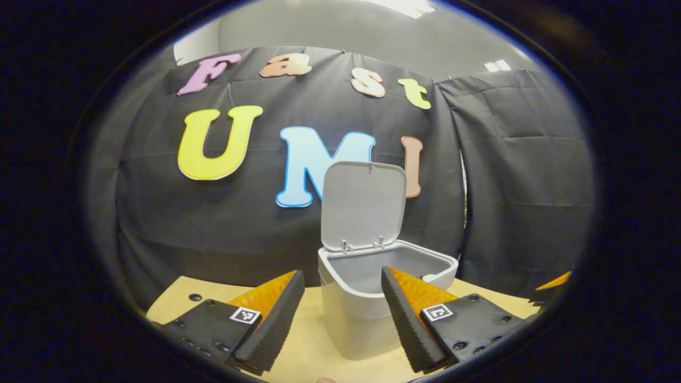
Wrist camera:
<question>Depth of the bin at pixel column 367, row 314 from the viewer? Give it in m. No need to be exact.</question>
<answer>roughly 0.17 m</answer>
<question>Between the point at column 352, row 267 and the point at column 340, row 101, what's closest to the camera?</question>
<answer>the point at column 352, row 267</answer>
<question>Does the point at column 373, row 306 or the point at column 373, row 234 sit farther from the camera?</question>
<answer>the point at column 373, row 234</answer>
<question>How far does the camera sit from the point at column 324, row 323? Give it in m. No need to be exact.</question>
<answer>roughly 0.39 m</answer>
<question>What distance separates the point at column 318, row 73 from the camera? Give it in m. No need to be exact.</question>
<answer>roughly 0.60 m</answer>
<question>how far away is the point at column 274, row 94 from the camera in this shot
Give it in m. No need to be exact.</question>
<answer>roughly 0.54 m</answer>
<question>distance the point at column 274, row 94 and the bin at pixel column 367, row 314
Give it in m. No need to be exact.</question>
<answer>roughly 0.81 m</answer>
